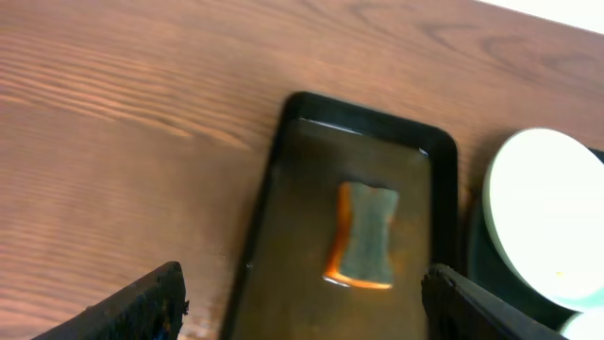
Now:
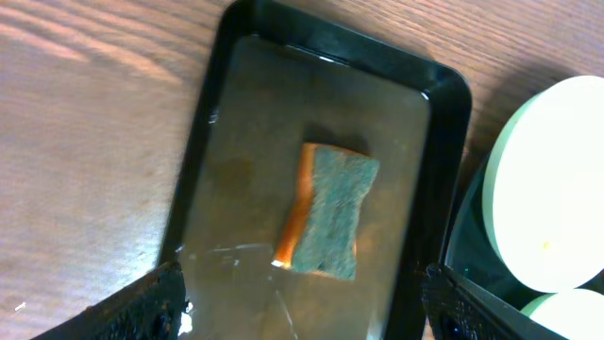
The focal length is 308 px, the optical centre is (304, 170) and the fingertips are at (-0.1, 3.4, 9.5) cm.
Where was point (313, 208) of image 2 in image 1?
[352, 226]
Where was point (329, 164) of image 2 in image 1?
[360, 194]
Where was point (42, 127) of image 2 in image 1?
[160, 179]
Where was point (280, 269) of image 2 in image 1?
[329, 283]
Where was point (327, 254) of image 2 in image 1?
[367, 263]
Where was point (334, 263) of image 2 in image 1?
[373, 270]
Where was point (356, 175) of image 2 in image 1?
[381, 201]
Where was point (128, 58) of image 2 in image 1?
[218, 134]
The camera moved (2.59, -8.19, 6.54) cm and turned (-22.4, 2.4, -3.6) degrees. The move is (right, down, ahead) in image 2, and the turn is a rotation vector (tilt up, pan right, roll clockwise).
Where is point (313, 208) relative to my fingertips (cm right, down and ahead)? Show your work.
In image 1: (352, 226)
Lens distortion: small
Without the rotation = (352, 226) rotated by (22.4, -2.4, 3.6) degrees = (339, 107)
Disparity in y = 107 − 208 = -101 px
Pixels from centre = 107 − 170 = -63 px
Depth = (focal length × move down − pixels from centre × move ahead) / disparity = (308 × (-8.19) − (-63) × 6.54) / (-101) = (-2522.52 − (-412.02)) / (-101) = -2110.5 / (-101) = 20.9 cm
Right of the camera = (x − centre x) × depth / focal length = (313 − 304) × 20.9 / 308 = 0.6 cm
Down from the camera = (y − centre y) × depth / focal length = (208 − 170) × 20.9 / 308 = 2.6 cm
From the fingertips = (right, down, depth) − fingertips = (0.6, 2.6, 20.9) − (-0.1, 3.4, 9.5) = (0.7, -0.8, 11.4) cm
If I closed now, would that point be between the fingertips? no
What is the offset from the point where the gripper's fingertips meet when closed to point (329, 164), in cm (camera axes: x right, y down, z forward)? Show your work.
In image 1: (360, 194)
Lens distortion: small
Without the rotation = (360, 194) rotated by (22.4, -2.4, 3.6) degrees = (351, 74)
Disparity in y = 74 − 164 = -90 px
Pixels from centre = 74 − 170 = -96 px
Depth = (focal length × move down − pixels from centre × move ahead) / disparity = (308 × (-8.19) − (-96) × 6.54) / (-90) = (-2522.52 − (-627.84)) / (-90) = -1894.68 / (-90) = 21.1 cm
Right of the camera = (x − centre x) × depth / focal length = (329 − 304) × 21.1 / 308 = 1.7 cm
Down from the camera = (y − centre y) × depth / focal length = (164 − 170) × 21.1 / 308 = -0.4 cm
From the fingertips = (right, down, depth) − fingertips = (1.7, -0.4, 21.1) − (-0.1, 3.4, 9.5) = (1.8, -3.8, 11.6) cm
If I closed now, would that point be between the fingertips? no
